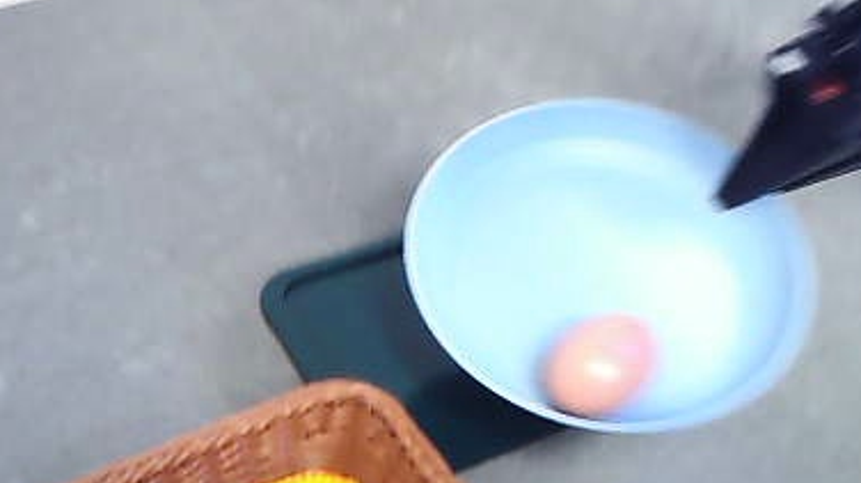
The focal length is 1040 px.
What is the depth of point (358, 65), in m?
0.777
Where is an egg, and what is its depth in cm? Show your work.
Location: (605, 358)
Edge pixels: (556, 407), (642, 321)
Size in pixels = sqrt((642 - 556)^2 + (407 - 321)^2) = 122 px
Real size: about 6.9 cm
Depth = focal length * real size / size in pixels = 1040 * 6.9 / 122 = 58.8 cm
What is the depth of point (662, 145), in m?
0.619
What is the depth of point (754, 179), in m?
0.548
